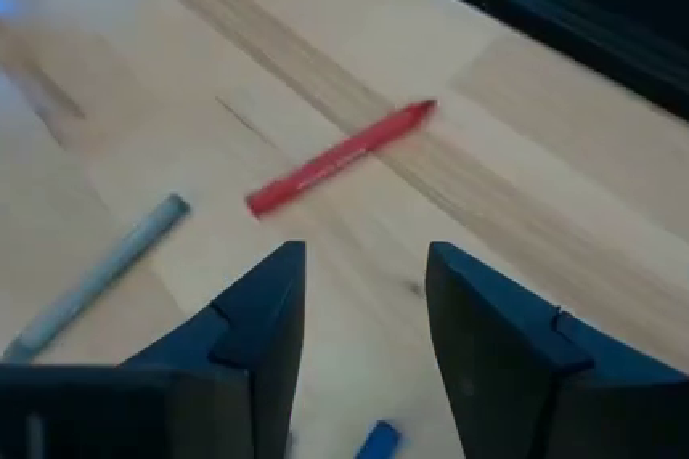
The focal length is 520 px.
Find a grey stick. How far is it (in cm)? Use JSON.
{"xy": [101, 275], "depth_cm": 19.5}
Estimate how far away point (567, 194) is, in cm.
19.0
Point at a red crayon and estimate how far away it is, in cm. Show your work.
Location: (342, 158)
Edges: (249, 209), (436, 101)
Size in the image = √((436 − 249)² + (209 − 101)²) = 216 px
Physical size ≈ 8.9 cm
Depth = focal length × physical size / size in the image = 520 × 8.9 / 216 = 21.4 cm
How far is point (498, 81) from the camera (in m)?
0.222
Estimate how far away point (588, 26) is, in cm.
22.5
